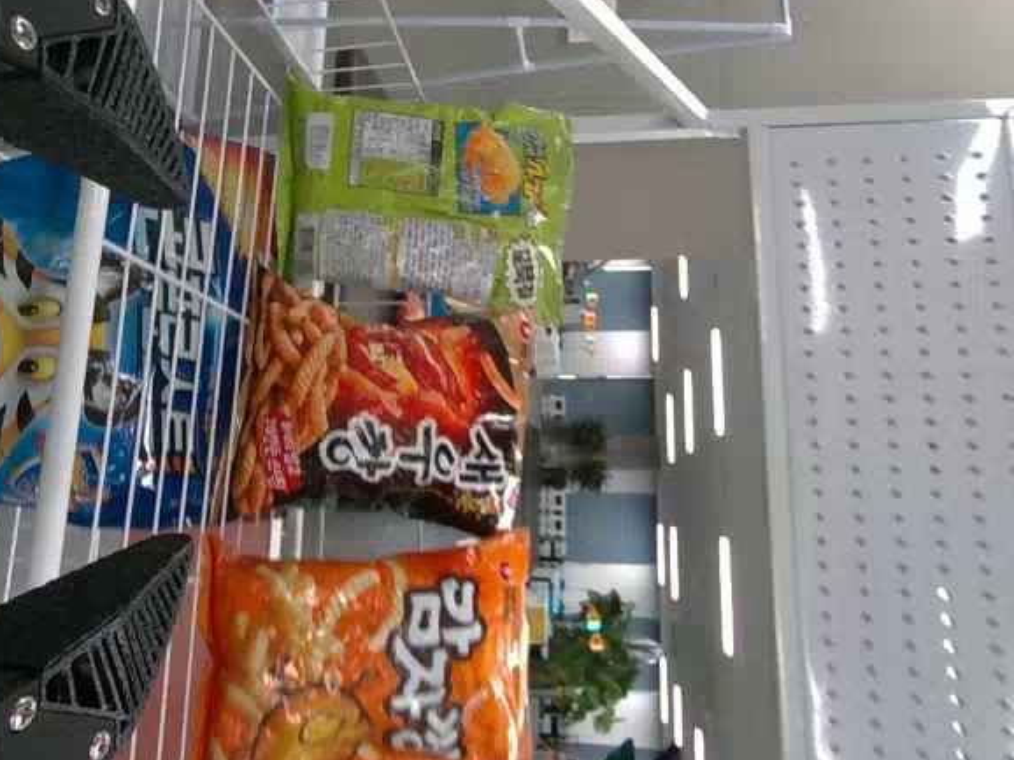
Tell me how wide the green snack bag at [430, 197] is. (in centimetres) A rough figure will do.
13 cm

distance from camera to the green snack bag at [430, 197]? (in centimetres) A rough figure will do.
49 cm

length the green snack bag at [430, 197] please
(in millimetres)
213 mm

